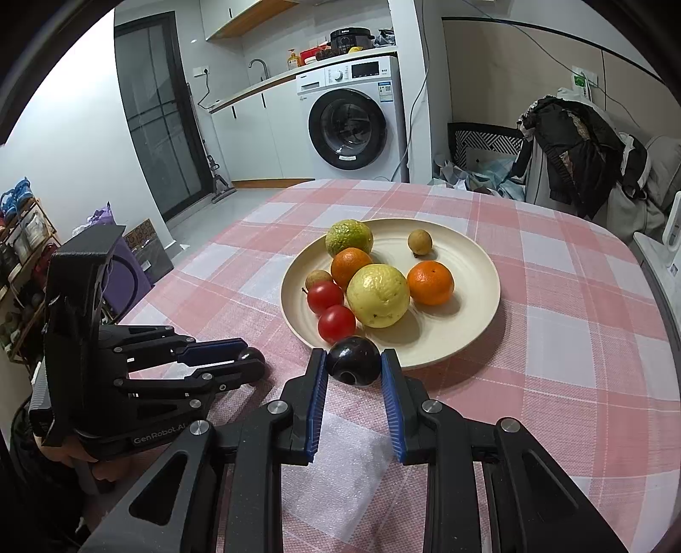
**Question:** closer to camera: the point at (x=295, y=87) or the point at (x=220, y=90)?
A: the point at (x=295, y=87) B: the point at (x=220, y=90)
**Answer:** A

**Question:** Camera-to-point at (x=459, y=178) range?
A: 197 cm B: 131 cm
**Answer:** B

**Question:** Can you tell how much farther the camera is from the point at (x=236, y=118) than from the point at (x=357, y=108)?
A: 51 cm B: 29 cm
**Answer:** A

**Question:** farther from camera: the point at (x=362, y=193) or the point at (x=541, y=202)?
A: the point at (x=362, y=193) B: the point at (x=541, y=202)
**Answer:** B

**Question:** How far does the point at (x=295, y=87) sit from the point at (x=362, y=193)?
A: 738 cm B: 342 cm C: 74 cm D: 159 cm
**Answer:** D

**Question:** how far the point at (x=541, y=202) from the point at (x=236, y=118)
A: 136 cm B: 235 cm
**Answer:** B

